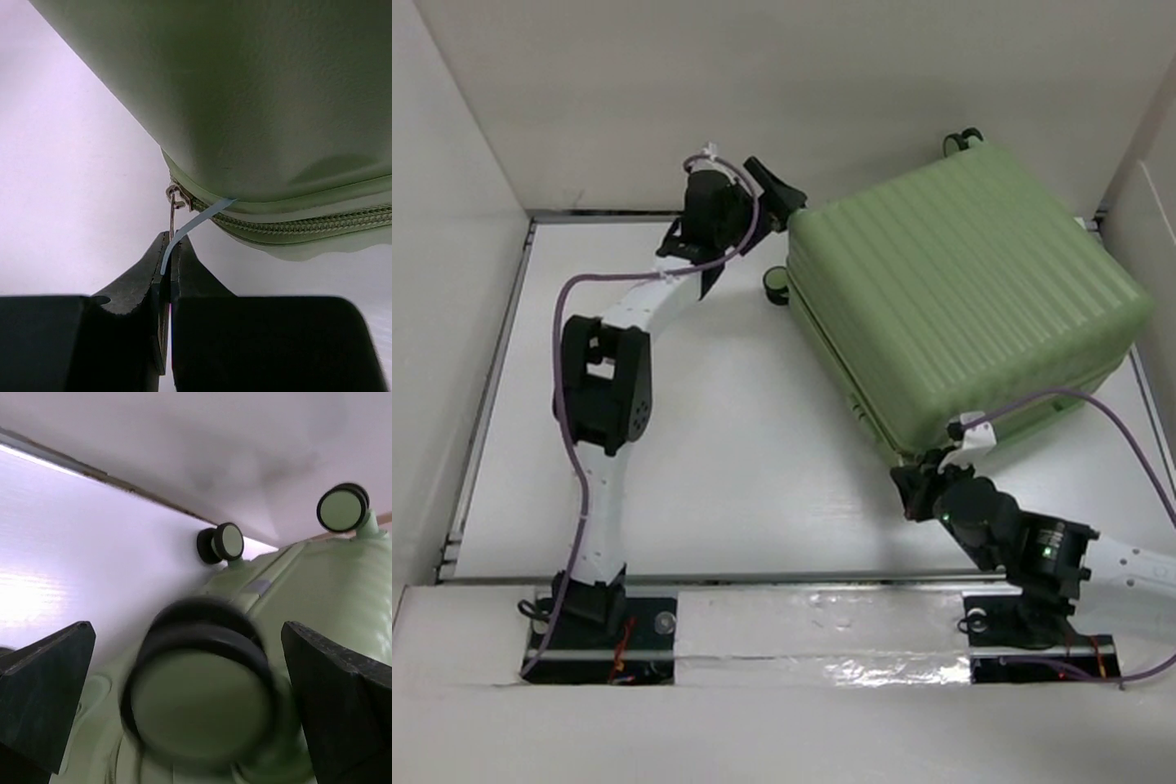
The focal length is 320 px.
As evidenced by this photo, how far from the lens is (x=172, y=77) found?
0.248 feet

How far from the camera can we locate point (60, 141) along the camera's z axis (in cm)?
34.1

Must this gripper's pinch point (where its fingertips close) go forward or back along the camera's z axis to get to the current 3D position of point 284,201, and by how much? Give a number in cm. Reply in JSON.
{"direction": "back", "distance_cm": 2.9}

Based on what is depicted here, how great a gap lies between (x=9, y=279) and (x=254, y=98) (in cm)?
32.2

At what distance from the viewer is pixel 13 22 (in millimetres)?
438

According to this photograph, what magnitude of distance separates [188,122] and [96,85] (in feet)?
0.97

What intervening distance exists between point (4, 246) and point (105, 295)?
30.7 centimetres

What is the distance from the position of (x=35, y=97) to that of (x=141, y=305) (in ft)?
1.25

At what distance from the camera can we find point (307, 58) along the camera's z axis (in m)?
0.07

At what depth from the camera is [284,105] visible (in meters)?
0.08

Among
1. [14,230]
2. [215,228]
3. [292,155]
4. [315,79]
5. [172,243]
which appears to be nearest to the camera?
[315,79]

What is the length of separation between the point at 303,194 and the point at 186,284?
57mm

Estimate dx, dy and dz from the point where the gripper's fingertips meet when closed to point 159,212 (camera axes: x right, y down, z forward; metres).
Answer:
(-0.020, -0.006, 0.126)

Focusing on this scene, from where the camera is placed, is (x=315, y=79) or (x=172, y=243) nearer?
(x=315, y=79)

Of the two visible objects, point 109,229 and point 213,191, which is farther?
point 109,229

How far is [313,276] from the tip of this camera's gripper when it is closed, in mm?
120

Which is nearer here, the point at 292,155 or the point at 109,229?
the point at 292,155

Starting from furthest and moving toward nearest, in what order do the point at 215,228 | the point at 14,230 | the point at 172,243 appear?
1. the point at 14,230
2. the point at 215,228
3. the point at 172,243

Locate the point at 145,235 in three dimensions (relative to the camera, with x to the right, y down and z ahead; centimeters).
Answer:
(-4.3, 3.4, 27.3)

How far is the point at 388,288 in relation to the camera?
204 mm

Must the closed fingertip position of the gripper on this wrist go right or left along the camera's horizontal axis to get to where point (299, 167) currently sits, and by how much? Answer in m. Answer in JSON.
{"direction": "right", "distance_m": 0.044}

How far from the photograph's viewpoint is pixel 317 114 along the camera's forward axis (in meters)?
0.09

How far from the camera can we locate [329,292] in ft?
0.70

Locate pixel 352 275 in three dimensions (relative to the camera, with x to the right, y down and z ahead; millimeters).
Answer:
(102, 52, 212)

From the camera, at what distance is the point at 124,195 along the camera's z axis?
0.29m

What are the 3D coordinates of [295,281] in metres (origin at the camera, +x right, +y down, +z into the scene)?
(0.069, 0.059, 0.223)

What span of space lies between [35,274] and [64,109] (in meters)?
0.18
